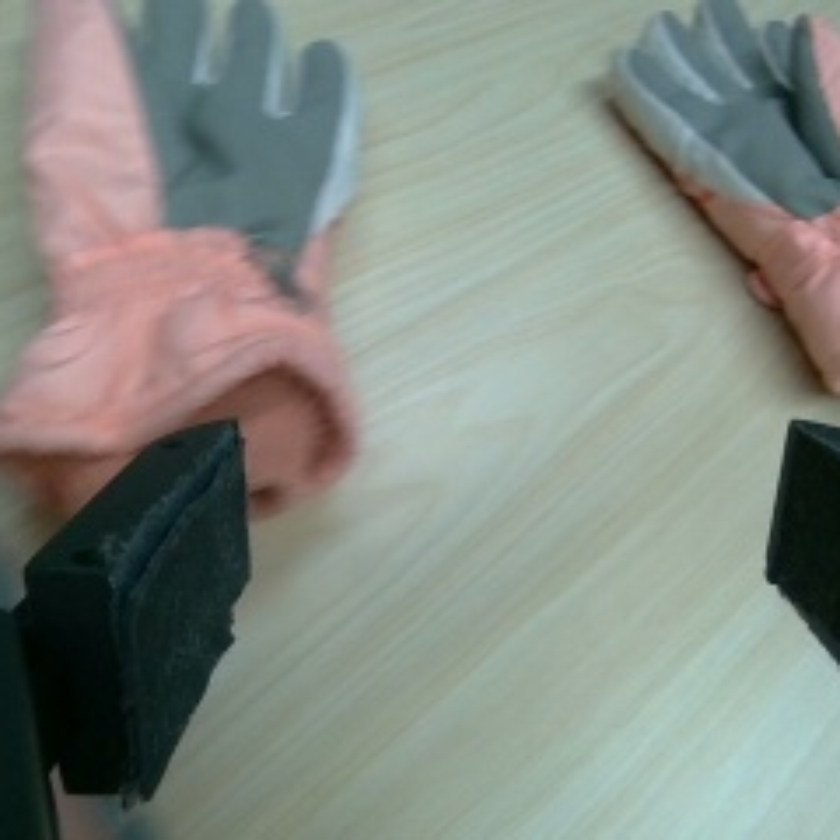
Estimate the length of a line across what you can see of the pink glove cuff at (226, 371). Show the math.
Physical size ~ 7.9 cm
Edges: (20, 368), (345, 374)
Size in pixels = sqrt((345 - 20)**2 + (374 - 368)**2) = 325 px
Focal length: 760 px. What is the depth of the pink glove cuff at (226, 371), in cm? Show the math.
Depth = focal length * physical size / size in pixels = 760 * 7.9 / 325 = 18.5 cm
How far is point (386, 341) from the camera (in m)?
0.260
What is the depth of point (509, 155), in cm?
32.3
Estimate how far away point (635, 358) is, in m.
0.282
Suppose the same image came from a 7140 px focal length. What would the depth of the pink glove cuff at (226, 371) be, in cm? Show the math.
Depth = focal length * physical size / size in pixels = 7140 * 7.9 / 325 = 173.6 cm
